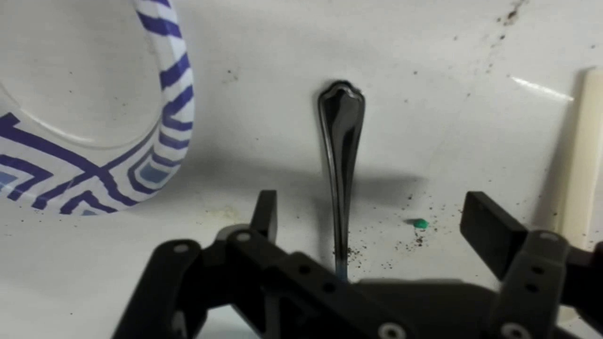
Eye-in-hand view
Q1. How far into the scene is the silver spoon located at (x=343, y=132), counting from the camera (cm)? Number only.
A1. 16.8

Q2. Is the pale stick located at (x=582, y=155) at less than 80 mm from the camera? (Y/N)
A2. N

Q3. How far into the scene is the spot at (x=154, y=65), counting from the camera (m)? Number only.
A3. 0.165

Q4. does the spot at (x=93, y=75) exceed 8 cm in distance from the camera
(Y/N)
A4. Y

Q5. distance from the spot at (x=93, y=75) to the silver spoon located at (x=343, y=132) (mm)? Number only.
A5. 127

